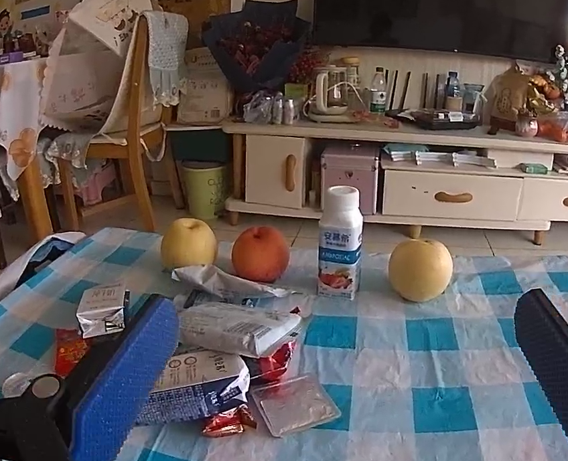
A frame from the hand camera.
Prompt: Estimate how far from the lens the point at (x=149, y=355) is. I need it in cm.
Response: Approximately 10.2 cm

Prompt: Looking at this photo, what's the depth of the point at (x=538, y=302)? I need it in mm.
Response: Approximately 93 mm

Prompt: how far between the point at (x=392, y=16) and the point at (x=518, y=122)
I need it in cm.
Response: Approximately 69.1 cm

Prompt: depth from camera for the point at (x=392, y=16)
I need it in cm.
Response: Approximately 151.2 cm

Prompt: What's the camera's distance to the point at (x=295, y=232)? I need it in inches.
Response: Approximately 67.2 in

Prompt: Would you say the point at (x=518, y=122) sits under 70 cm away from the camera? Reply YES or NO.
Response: NO

